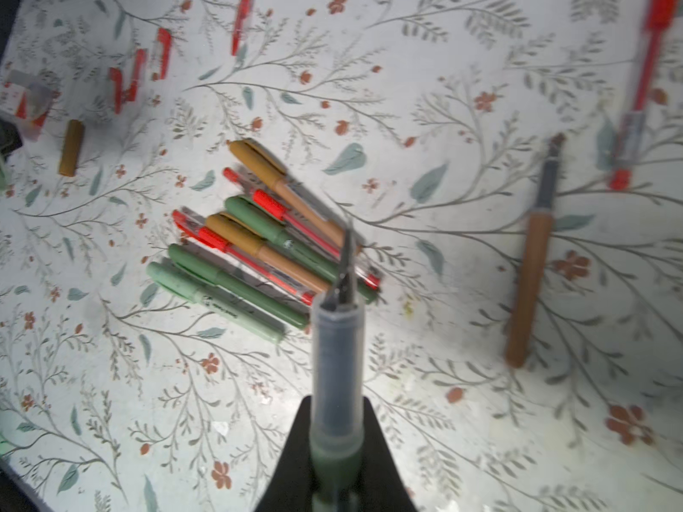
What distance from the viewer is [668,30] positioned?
156mm

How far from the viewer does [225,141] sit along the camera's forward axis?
0.813 ft

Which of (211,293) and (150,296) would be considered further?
(150,296)

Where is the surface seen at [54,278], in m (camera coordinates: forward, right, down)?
(0.301, -0.304, 0.022)

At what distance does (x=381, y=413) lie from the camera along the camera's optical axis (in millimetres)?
182

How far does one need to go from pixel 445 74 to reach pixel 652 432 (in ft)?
0.71

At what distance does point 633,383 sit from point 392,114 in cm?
19.6

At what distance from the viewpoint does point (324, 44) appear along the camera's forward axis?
0.744 ft

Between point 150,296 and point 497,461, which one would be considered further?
point 150,296

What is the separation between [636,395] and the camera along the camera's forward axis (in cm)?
14.4

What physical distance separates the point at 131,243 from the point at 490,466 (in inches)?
12.80

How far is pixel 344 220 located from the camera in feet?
0.67

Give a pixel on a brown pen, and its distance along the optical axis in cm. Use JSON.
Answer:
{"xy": [533, 266], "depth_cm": 15.7}

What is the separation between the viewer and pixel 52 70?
0.35 m

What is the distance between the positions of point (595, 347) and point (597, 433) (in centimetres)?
4.0

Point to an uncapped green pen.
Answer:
[336, 368]

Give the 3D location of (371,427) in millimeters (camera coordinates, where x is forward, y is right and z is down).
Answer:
(79, 8, 44)

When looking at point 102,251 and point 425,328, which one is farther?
point 102,251

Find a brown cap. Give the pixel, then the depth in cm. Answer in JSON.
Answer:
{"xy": [71, 148], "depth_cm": 30.6}

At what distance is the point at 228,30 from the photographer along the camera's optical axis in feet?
0.86
